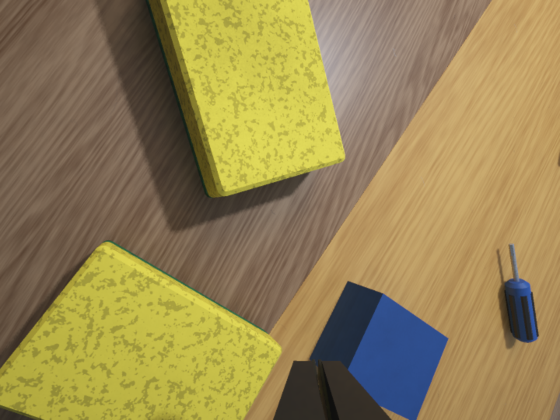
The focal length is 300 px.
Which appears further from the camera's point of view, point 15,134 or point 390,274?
point 390,274

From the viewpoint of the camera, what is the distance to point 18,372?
107 mm

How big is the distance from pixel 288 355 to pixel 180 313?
80mm

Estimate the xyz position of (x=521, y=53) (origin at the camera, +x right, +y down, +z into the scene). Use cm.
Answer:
(22.0, -14.3, 27.6)

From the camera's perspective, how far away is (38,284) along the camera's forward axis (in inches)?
5.07

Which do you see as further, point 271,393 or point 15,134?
point 271,393

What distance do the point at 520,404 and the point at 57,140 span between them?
41.1cm

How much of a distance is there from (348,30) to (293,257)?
14.9 centimetres

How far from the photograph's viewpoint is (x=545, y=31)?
11.53 inches

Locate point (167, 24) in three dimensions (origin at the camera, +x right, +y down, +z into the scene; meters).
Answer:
(-0.045, -0.075, 0.122)

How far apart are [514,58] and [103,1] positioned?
0.32 meters

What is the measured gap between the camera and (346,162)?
7.70 inches

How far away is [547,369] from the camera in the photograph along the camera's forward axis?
0.984 ft

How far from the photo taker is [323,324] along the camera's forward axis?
0.619 feet

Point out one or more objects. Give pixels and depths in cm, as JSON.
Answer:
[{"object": "sponge", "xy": [136, 350], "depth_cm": 12.3}, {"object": "screwdriver", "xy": [520, 305], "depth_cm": 25.5}, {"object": "block", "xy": [382, 348], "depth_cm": 16.8}]

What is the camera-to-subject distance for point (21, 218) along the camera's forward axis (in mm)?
126

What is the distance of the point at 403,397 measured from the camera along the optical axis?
0.17 metres
